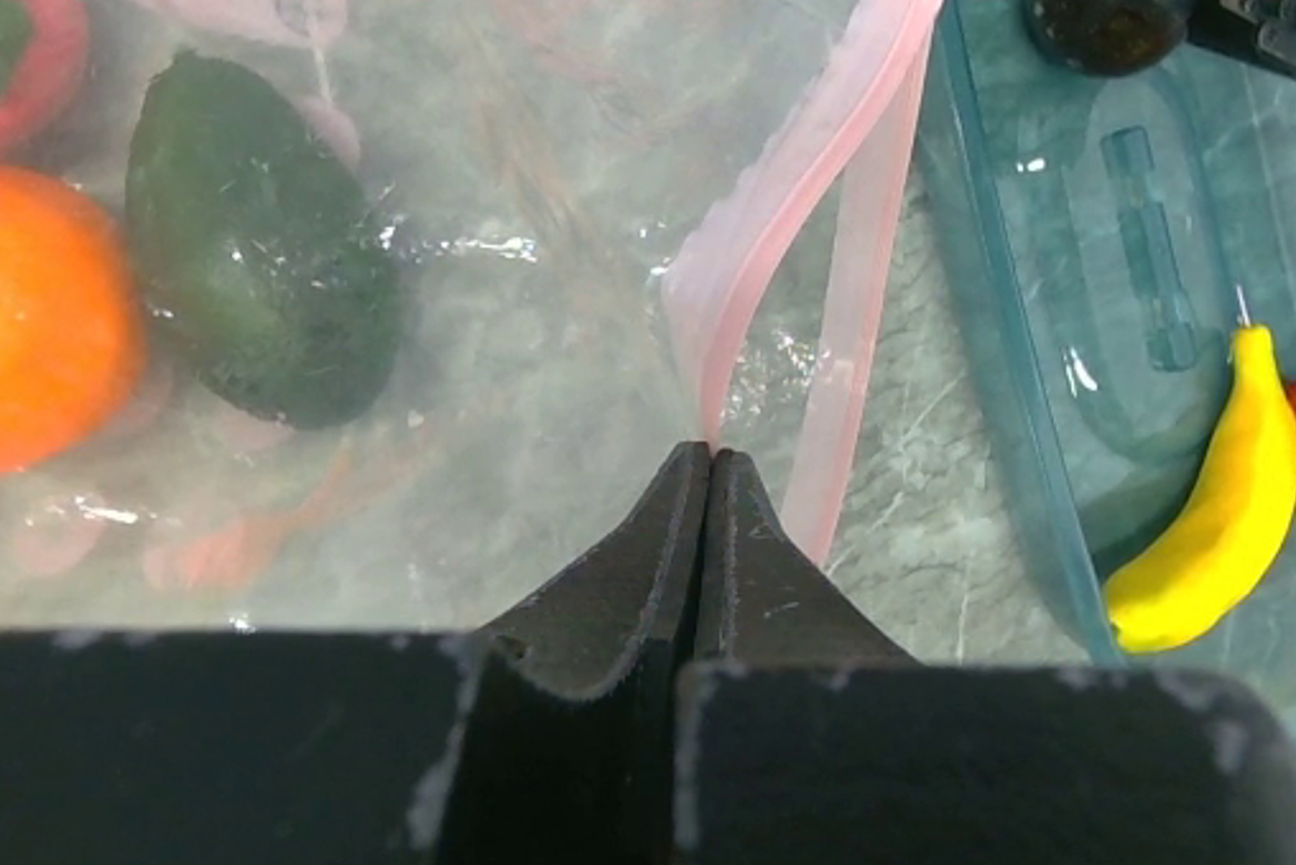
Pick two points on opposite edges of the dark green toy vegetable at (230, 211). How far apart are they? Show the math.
Physical size ≈ 10.9 cm
Endpoints: (148, 93), (367, 407)
Size in the image = √((367 − 148)² + (407 − 93)²) = 383 px
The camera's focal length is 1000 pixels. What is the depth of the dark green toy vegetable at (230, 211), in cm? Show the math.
Depth = focal length × physical size / size in the image = 1000 × 10.9 / 383 = 28.5 cm
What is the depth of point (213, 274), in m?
0.281
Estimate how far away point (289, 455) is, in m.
0.302
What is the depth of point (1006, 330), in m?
0.351
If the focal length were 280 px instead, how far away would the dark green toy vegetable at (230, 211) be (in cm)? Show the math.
Depth = focal length × physical size / size in the image = 280 × 10.9 / 383 = 8.0 cm
